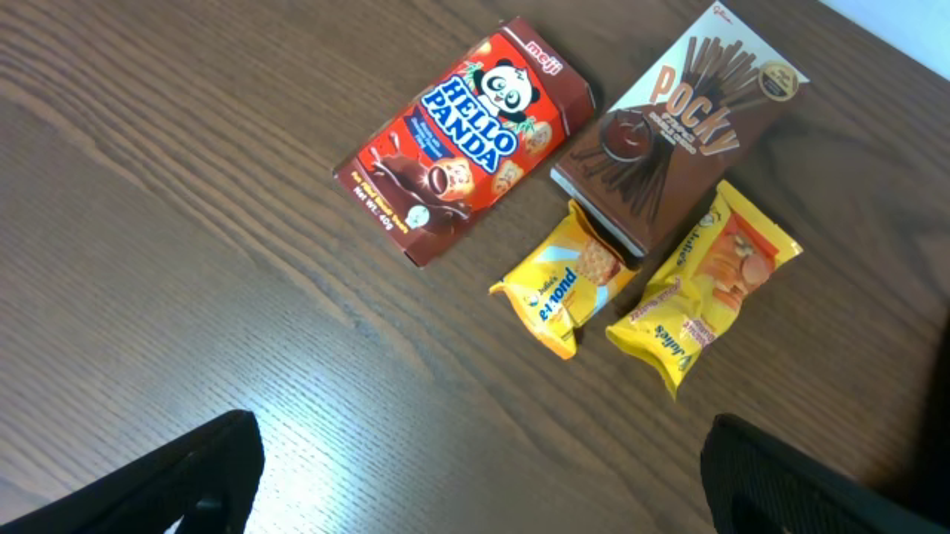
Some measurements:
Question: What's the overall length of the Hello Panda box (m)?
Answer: 0.139

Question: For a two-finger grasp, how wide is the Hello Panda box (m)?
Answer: 0.072

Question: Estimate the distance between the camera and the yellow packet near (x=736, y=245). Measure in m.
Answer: 0.277

